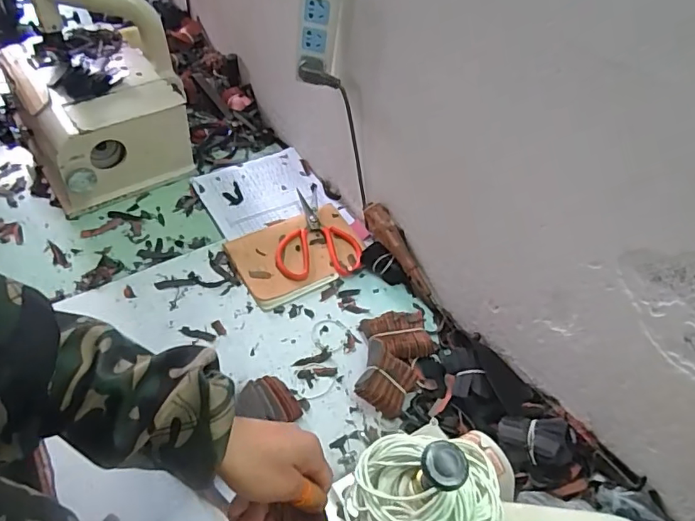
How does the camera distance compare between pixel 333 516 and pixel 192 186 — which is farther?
pixel 192 186

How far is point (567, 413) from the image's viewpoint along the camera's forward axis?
0.620m

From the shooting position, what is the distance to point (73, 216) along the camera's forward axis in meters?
0.806

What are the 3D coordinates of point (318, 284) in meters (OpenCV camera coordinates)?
(-0.046, 0.035, 0.769)

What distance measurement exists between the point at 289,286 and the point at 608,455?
0.447m

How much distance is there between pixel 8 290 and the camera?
1.056 ft

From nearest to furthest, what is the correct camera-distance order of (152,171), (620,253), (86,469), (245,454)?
1. (245,454)
2. (620,253)
3. (86,469)
4. (152,171)

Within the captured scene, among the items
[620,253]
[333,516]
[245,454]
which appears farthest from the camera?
[620,253]

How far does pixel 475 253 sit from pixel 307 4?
395mm

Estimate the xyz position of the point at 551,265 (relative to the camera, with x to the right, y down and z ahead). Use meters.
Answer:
(0.217, 0.005, 0.559)

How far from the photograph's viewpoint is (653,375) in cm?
51.0

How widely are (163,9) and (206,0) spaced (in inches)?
4.65

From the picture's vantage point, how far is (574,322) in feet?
1.847

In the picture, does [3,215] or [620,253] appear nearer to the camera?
[620,253]

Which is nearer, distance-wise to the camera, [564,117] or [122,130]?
[564,117]

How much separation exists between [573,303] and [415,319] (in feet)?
0.730

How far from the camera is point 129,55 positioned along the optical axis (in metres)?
0.877

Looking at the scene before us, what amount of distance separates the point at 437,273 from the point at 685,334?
32.5 centimetres

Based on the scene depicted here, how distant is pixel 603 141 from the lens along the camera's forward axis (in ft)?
1.449

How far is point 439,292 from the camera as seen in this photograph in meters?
0.750

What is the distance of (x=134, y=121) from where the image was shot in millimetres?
773

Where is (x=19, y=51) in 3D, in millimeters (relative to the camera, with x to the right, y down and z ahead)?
(-589, -376, 857)

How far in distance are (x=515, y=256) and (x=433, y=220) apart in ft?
0.461
